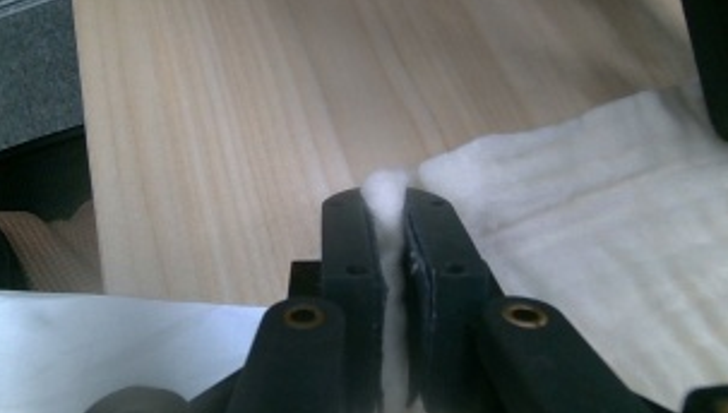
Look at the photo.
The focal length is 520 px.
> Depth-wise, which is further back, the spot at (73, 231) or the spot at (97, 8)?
the spot at (73, 231)
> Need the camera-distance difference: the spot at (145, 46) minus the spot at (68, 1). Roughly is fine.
approx. -944 mm
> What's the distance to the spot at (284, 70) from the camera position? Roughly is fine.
approx. 144 mm
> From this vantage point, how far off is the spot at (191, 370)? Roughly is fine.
approx. 94 mm
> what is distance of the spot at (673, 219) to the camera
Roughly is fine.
approx. 120 mm
